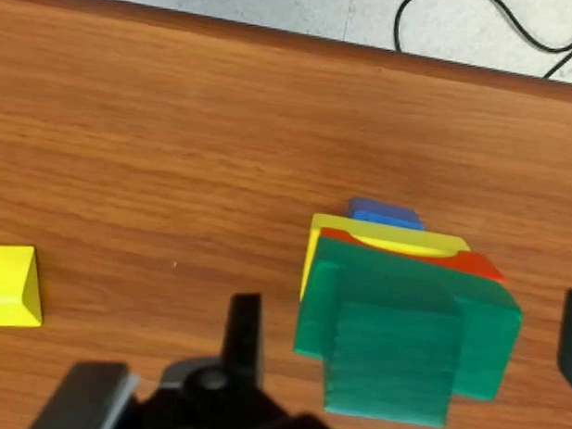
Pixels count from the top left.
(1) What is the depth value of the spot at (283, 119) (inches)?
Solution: 12.2
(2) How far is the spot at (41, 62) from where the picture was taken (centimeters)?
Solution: 31.0
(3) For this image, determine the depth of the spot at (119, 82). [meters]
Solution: 0.310
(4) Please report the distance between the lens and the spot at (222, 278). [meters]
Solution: 0.326
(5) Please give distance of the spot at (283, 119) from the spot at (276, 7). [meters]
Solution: 0.776
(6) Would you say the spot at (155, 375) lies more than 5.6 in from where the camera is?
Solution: yep
